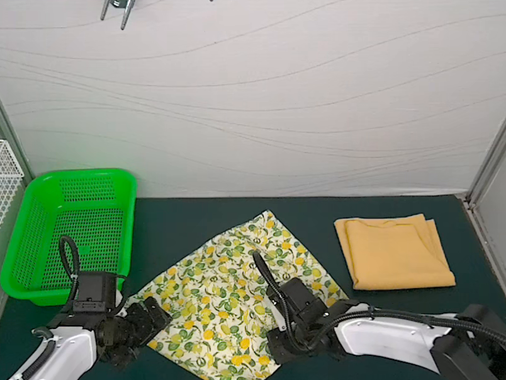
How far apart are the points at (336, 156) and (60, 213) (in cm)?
73.2
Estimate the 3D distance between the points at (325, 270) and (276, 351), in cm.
29.9
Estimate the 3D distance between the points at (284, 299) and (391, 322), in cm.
19.4
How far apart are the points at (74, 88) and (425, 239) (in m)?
0.895
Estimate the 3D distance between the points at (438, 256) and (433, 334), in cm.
62.3
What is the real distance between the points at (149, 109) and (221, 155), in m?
0.209
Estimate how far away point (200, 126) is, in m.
1.102
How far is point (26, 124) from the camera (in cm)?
108.0
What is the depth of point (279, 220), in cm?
118.4
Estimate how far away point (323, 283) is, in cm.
106.3
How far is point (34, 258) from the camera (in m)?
1.082
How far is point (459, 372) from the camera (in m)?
0.494
